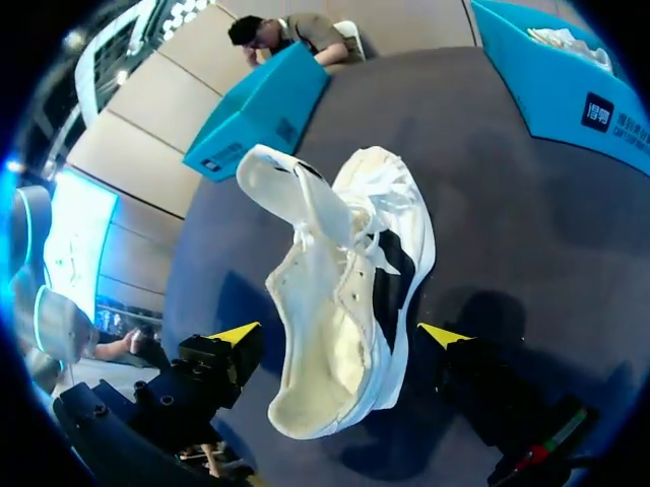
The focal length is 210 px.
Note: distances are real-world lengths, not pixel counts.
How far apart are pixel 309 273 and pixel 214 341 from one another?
0.095 meters

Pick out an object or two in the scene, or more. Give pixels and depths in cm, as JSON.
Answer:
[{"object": "tongue", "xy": [272, 187], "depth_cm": 12.4}]

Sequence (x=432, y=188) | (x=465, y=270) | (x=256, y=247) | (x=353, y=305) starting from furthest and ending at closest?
(x=256, y=247)
(x=432, y=188)
(x=465, y=270)
(x=353, y=305)

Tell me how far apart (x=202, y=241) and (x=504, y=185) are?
2.132 ft

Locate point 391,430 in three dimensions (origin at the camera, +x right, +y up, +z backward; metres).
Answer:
(0.056, -0.196, -0.165)

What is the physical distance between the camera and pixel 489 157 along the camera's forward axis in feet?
0.637

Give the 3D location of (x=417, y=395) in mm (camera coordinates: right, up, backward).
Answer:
(79, -147, -168)

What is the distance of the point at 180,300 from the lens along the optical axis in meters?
0.515

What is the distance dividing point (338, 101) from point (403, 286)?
401 mm

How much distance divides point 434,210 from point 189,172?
6.996ft

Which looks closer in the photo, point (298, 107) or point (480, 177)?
point (480, 177)

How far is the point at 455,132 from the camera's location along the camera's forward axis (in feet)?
0.738

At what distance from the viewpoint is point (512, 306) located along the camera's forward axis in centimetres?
14.8

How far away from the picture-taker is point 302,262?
0.158 m

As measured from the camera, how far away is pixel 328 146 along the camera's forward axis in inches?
13.33

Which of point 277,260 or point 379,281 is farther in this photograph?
point 277,260

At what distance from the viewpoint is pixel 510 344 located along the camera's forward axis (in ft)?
0.453

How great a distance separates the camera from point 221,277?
39.8cm
